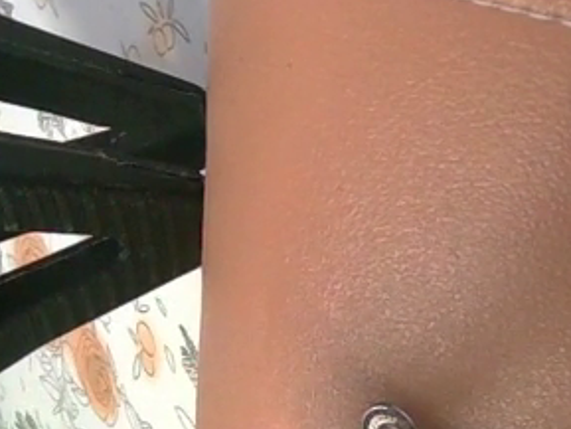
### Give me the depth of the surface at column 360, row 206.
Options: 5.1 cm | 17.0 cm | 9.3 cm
9.3 cm

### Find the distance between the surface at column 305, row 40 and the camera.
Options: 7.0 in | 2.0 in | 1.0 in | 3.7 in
3.7 in

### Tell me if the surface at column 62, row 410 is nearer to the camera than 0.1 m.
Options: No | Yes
No

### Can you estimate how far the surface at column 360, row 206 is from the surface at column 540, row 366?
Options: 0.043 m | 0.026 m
0.026 m

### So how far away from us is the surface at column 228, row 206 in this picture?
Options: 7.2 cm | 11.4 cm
11.4 cm

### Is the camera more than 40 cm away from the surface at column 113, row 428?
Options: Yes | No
No

